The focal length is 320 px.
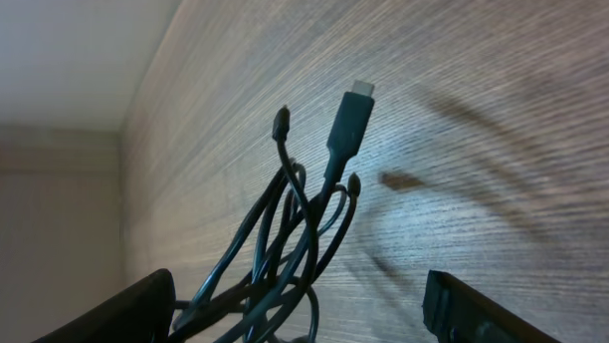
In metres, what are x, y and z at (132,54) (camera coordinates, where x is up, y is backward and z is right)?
(0.217, -0.592, -0.319)

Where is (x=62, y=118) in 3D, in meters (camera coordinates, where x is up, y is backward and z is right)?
(0.127, -0.760, -0.578)

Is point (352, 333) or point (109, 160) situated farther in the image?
point (109, 160)

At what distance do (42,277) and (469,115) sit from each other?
2.965ft

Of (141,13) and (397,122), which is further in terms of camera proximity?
(141,13)

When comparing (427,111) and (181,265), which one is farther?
(181,265)

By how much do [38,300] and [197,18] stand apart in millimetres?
705

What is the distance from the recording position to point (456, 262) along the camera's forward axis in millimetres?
160

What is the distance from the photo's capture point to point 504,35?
0.14 metres

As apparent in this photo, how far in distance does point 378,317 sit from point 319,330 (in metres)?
0.06

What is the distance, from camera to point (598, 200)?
0.12 metres

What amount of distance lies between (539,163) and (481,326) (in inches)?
3.72

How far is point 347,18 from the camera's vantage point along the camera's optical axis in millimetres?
217

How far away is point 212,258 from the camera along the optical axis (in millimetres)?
388

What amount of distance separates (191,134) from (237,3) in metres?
0.18

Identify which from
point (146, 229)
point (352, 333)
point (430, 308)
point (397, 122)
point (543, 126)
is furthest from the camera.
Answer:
point (146, 229)

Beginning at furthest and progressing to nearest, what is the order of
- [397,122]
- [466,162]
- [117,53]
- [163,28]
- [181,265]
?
[117,53], [163,28], [181,265], [397,122], [466,162]

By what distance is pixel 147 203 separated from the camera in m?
0.63

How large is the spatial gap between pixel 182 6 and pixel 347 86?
0.38 meters

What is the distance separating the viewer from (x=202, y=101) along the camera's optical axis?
1.358 ft

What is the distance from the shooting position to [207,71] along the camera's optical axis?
40.0 cm

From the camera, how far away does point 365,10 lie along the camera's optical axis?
205 millimetres

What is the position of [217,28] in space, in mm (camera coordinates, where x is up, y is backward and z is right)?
(169, -378, -103)
